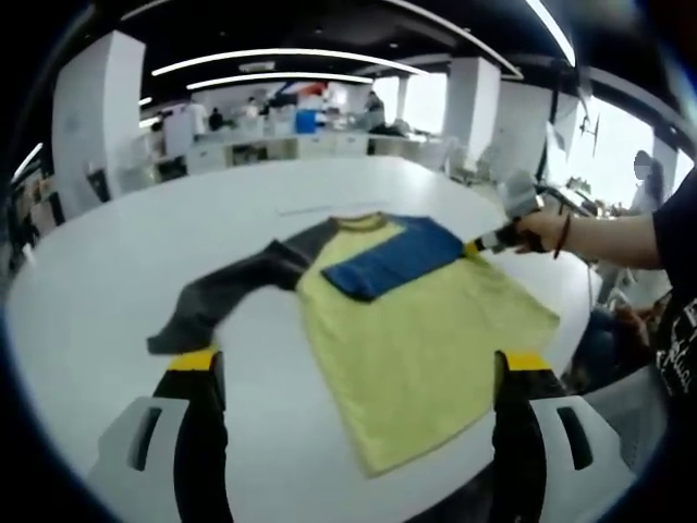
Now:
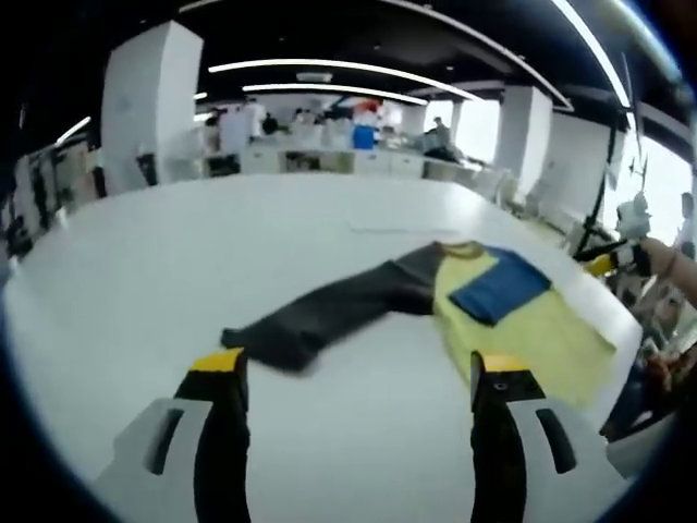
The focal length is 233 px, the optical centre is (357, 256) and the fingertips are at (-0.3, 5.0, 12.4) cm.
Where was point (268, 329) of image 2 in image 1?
[177, 325]
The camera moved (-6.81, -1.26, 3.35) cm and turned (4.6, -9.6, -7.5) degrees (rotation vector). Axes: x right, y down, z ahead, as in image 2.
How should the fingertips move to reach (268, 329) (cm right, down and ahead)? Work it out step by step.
Same point in image 1: (177, 325)
Lens distortion: too large to triangulate
Depth ≈ 24.1 cm
Right of the camera ≈ -10.1 cm
Down from the camera ≈ 8.3 cm
Offset = (right, down, depth) − fingertips = (-10.1, 8.3, 24.1) − (-0.3, 5.0, 12.4) = (-9.8, 3.3, 11.7) cm
Between the fingers? no
